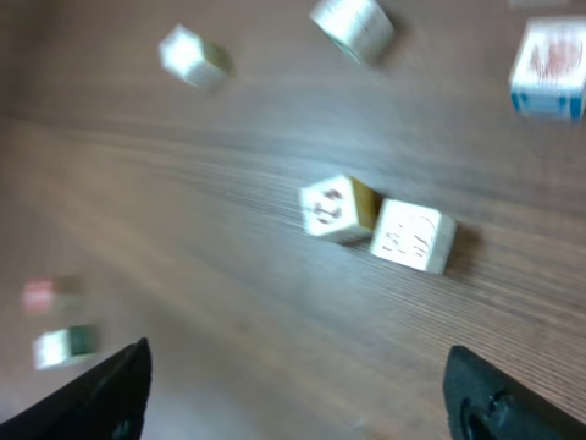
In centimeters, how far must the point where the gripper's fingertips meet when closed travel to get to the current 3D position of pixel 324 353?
16.2

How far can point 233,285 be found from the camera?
0.989 ft

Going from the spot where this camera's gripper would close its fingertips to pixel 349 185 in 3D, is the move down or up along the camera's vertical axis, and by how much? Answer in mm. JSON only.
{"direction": "up", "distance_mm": 54}

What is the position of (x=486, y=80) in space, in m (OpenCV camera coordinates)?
(0.108, -0.078, 0.219)

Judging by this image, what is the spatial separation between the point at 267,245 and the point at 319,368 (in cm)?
9.2

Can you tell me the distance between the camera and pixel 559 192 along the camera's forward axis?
19.0 centimetres

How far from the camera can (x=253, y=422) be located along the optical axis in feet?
0.886

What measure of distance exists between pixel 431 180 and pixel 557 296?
86 millimetres

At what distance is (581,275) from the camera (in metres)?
0.180

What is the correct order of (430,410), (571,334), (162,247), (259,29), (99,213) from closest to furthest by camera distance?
(571,334)
(430,410)
(259,29)
(162,247)
(99,213)

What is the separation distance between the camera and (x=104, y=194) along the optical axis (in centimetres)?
42.9

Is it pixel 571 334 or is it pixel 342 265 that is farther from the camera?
pixel 342 265

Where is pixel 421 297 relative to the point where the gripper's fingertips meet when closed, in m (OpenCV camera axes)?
(0.071, 0.009, 0.125)

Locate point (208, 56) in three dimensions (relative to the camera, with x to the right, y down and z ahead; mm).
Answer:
(-73, -141, 341)

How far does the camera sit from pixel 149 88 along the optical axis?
41.3 cm

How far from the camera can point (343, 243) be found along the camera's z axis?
0.254 metres

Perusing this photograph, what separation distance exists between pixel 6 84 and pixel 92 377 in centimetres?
76.9

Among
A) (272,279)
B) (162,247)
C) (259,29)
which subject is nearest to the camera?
(272,279)

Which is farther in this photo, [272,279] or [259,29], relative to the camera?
[259,29]

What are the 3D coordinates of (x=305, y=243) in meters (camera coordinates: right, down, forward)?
(0.009, 0.016, 0.270)

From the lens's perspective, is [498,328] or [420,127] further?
[420,127]

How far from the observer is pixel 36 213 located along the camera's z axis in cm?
52.0

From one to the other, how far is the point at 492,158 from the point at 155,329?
0.958 ft

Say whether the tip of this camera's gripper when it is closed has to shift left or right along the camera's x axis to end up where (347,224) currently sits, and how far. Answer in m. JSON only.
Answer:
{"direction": "right", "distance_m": 0.029}

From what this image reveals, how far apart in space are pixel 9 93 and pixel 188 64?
0.508 meters

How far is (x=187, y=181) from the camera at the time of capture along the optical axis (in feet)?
1.156

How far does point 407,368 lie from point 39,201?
50.8 centimetres
